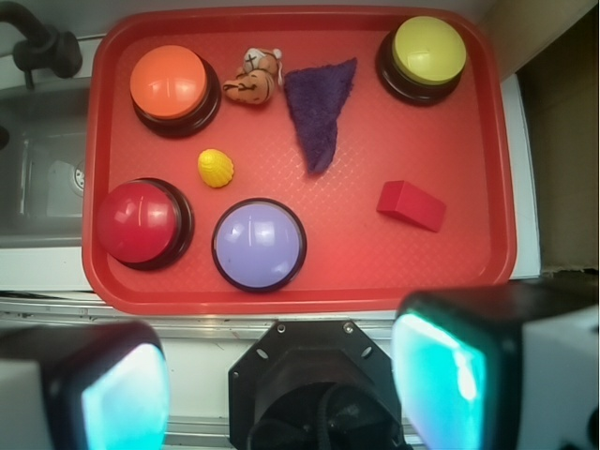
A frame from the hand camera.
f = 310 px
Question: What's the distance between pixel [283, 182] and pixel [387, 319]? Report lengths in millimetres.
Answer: 166

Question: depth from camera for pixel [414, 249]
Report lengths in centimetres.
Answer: 30.1

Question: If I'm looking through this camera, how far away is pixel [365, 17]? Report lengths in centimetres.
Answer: 30.5

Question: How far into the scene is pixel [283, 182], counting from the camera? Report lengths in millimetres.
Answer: 305

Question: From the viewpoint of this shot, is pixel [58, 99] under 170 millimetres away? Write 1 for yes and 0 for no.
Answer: 0

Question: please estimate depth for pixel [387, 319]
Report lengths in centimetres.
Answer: 29.4

